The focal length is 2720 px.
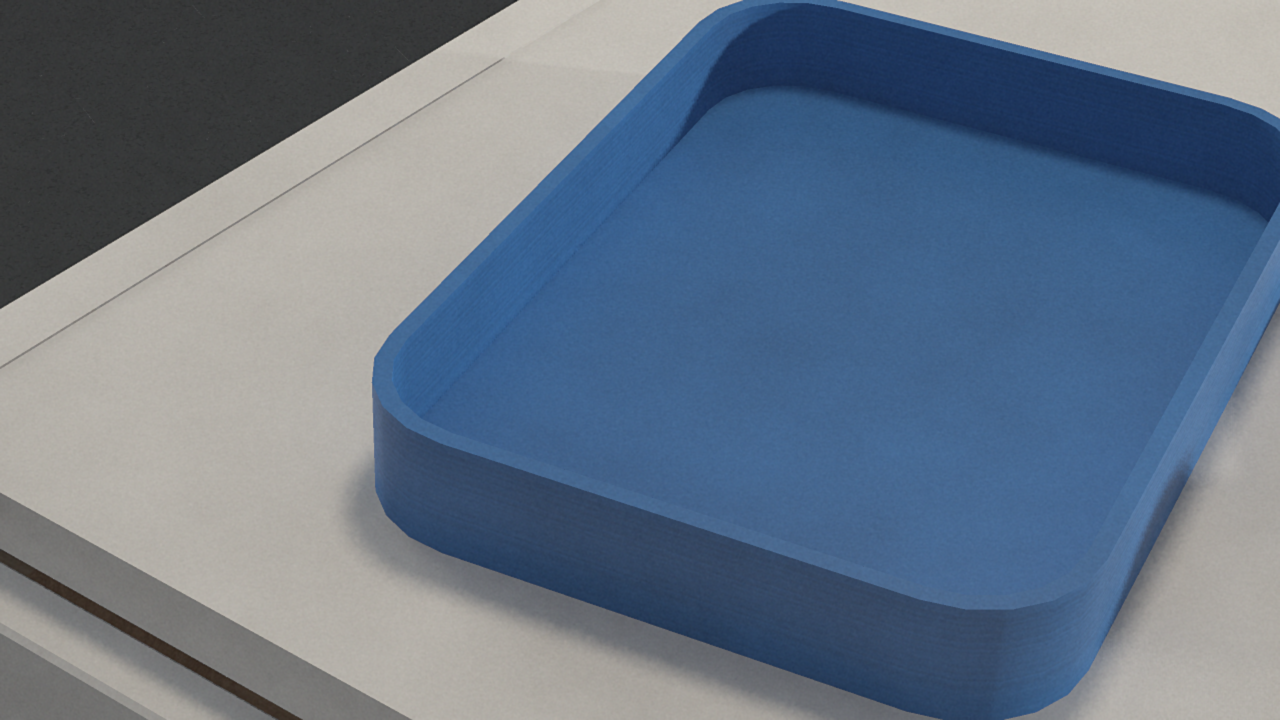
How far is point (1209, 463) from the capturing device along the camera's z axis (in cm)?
44.5

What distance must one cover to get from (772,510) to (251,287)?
10.9 cm

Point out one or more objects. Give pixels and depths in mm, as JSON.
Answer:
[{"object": "tray", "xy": [848, 352], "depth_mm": 462}]

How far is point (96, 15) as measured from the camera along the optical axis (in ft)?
9.739

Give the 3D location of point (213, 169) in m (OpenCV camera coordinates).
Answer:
(-0.427, -0.191, 2.718)

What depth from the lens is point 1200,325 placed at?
1.548 ft

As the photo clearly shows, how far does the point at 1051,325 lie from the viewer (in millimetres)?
470

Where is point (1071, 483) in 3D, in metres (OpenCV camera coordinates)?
(0.069, 0.020, 0.434)

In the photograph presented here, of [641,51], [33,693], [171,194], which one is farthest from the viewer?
[171,194]

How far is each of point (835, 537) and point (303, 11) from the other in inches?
103.62

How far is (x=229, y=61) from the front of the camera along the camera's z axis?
2895mm

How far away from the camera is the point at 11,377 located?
1.489 feet

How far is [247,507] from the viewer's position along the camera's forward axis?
42.8cm

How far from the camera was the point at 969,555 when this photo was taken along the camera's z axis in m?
0.419

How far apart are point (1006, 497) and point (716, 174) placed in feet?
0.343

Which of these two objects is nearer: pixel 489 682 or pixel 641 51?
pixel 489 682

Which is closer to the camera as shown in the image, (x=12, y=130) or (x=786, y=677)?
(x=786, y=677)

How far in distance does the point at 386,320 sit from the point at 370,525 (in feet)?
0.184
